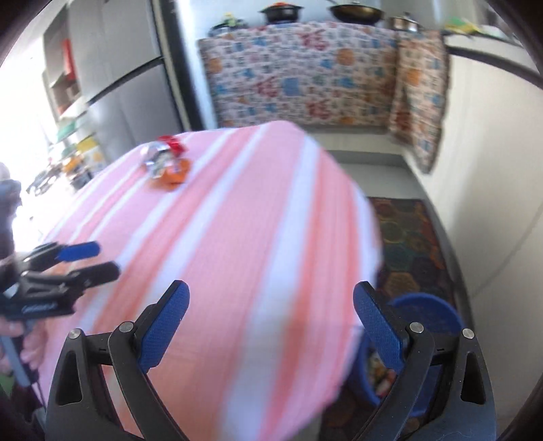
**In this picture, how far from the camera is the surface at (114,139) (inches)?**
41.5 inches

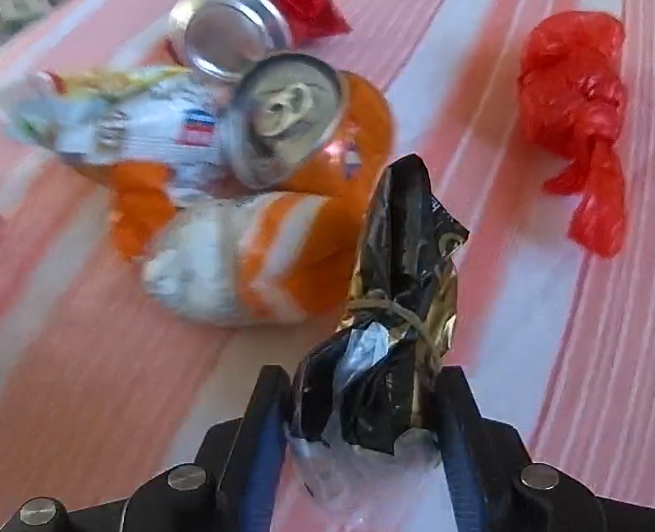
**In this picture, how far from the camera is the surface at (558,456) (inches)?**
5.1 inches

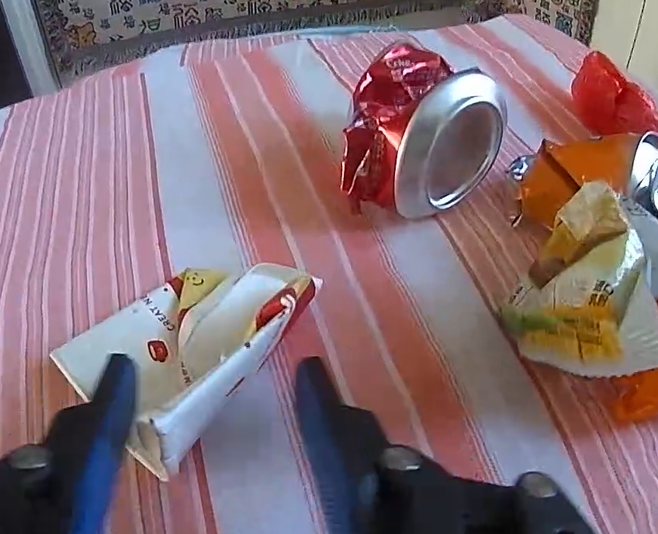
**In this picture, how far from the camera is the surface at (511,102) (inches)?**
10.1 inches

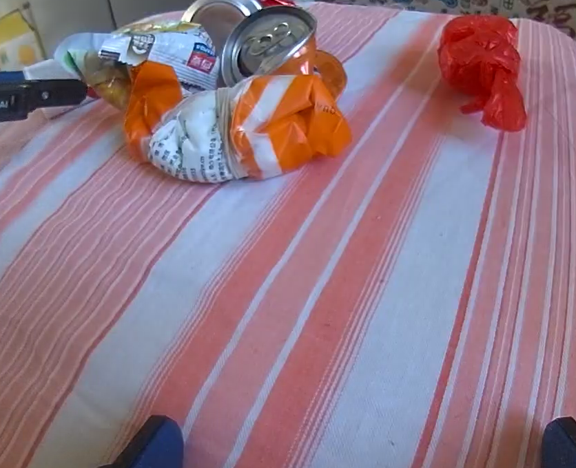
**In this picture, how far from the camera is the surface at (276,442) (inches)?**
3.9 inches

